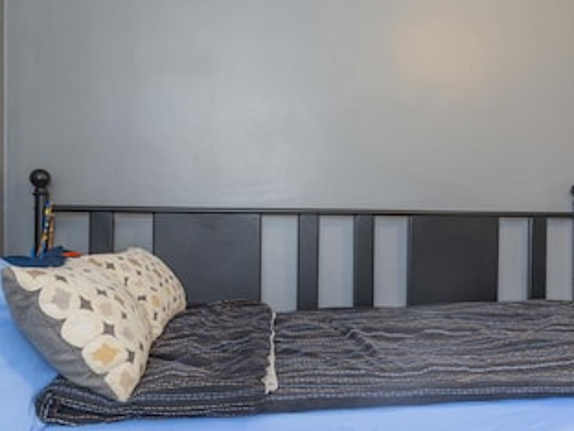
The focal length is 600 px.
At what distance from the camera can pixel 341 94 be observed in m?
1.91

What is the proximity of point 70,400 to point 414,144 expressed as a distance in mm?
1375

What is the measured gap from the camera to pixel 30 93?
1856 millimetres

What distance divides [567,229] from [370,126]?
0.78 meters

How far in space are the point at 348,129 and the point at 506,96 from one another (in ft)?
1.83

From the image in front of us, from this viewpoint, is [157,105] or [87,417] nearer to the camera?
[87,417]

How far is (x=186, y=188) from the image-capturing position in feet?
6.18

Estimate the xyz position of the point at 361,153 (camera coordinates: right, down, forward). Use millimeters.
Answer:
(244, -197, 1920)

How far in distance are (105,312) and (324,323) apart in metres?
0.71

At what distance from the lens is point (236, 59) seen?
1888 mm

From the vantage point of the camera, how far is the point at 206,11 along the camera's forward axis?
1881mm

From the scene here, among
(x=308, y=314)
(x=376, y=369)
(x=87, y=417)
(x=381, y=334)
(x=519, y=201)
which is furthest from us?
(x=519, y=201)

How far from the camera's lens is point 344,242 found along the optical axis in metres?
1.92

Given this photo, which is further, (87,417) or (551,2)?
(551,2)

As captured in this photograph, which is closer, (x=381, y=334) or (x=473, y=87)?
(x=381, y=334)

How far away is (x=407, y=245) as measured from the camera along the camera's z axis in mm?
1919

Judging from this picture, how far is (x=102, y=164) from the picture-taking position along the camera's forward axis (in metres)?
1.87

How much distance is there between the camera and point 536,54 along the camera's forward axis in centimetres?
197

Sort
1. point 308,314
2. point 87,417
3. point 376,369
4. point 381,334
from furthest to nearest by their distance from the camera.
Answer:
point 308,314 → point 381,334 → point 376,369 → point 87,417

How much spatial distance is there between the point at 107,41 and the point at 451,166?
113 centimetres

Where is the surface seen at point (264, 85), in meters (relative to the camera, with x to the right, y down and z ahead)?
(-0.07, -0.40, 1.89)

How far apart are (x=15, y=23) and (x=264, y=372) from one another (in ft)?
4.60

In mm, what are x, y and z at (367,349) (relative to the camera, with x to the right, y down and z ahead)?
(166, 273, 1214)
